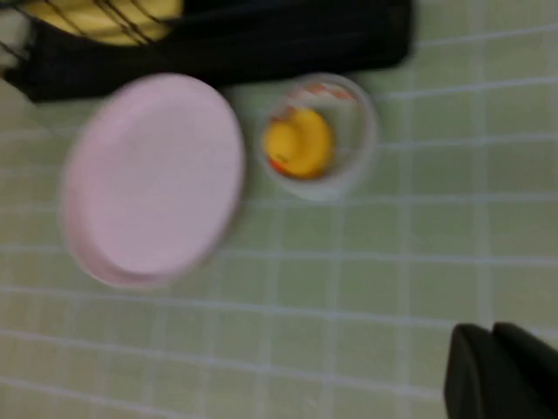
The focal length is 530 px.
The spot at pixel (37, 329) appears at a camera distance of 461 mm.
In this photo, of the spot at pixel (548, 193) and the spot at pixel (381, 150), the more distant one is the spot at pixel (381, 150).
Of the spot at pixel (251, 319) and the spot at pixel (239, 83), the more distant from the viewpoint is the spot at pixel (239, 83).
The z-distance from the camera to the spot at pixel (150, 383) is 401 mm.
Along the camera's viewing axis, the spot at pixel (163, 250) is 432 mm out.
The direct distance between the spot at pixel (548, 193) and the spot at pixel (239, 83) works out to 257 mm.
